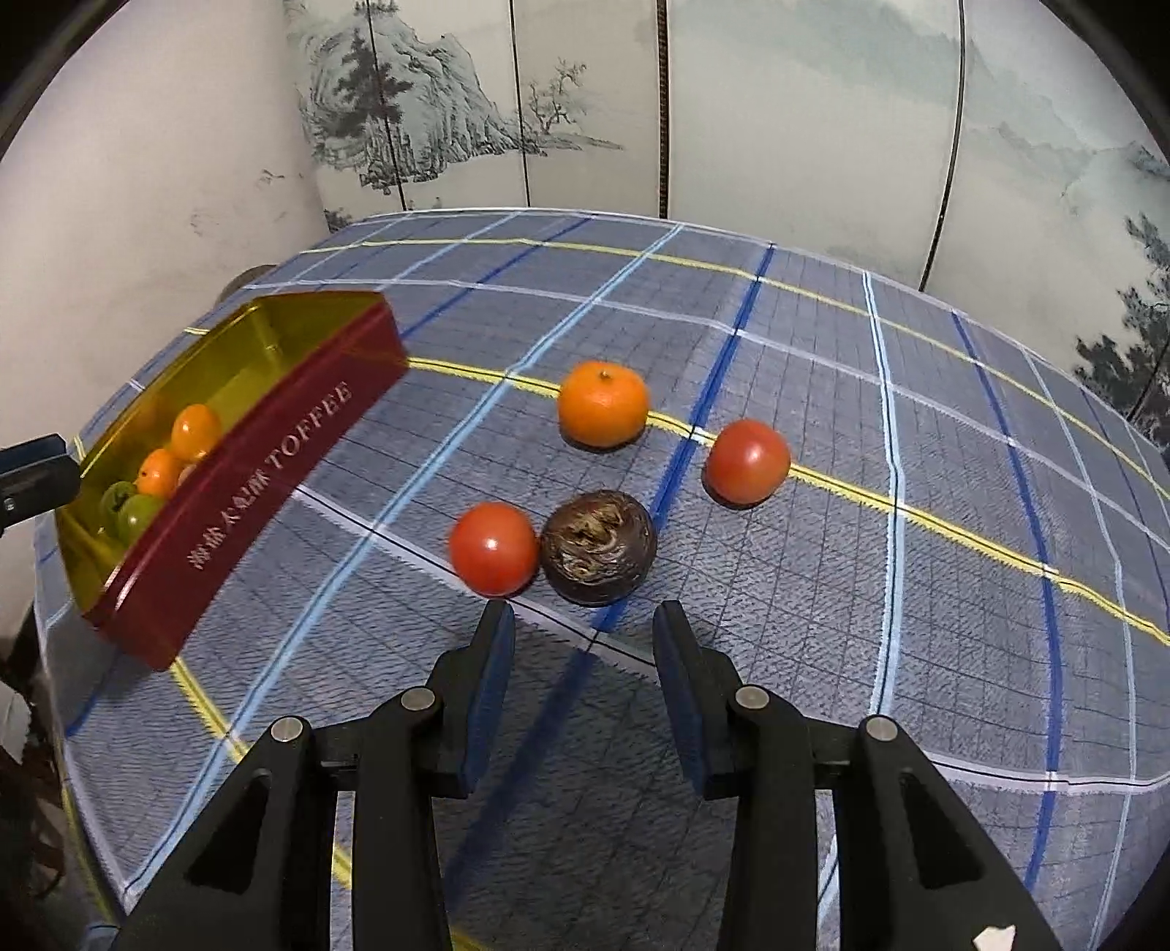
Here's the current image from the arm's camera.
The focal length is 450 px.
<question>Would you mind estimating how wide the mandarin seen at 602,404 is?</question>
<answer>3.8 cm</answer>
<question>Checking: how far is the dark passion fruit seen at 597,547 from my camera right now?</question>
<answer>13.8 cm</answer>
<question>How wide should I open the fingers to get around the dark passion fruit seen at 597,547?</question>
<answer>3.9 cm</answer>
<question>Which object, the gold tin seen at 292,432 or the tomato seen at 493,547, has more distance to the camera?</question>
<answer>the gold tin</answer>
